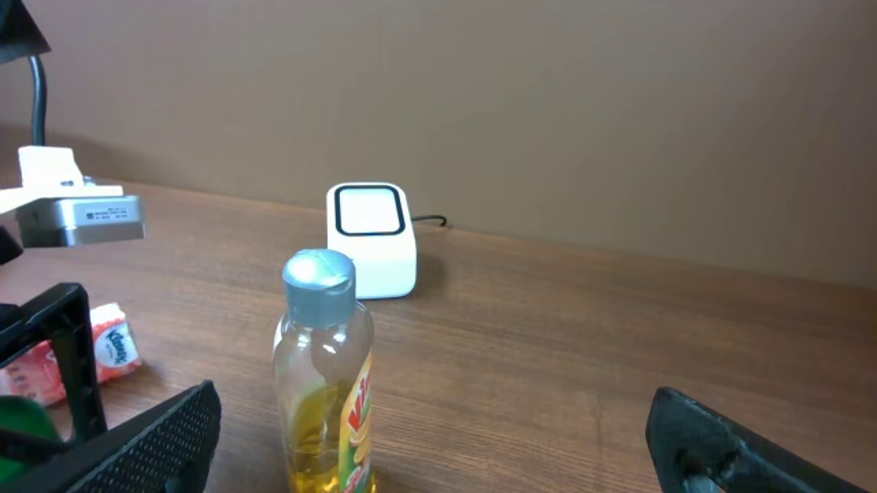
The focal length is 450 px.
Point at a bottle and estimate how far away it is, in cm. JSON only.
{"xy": [326, 384], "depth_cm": 19.6}
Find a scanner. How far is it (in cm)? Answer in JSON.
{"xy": [370, 240], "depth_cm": 45.3}
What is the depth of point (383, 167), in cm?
63.4
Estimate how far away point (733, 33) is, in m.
0.476
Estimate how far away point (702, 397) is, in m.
0.363
